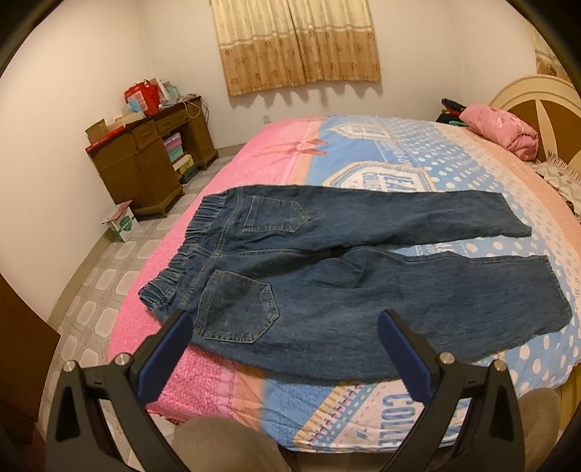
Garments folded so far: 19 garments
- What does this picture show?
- A pair of dark blue jeans is spread out on a bed with a colorful patterned sheet, in a room with a wooden desk and curtains, with gripper fingers in the foreground.
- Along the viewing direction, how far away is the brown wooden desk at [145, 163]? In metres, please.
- I'd say 1.380 m.
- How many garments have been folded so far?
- 19 garments
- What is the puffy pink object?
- It looks like a pillow.
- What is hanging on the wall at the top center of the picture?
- A beige patterned curtain is hanging there.
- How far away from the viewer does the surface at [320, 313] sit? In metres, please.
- Close to 0.339 m.
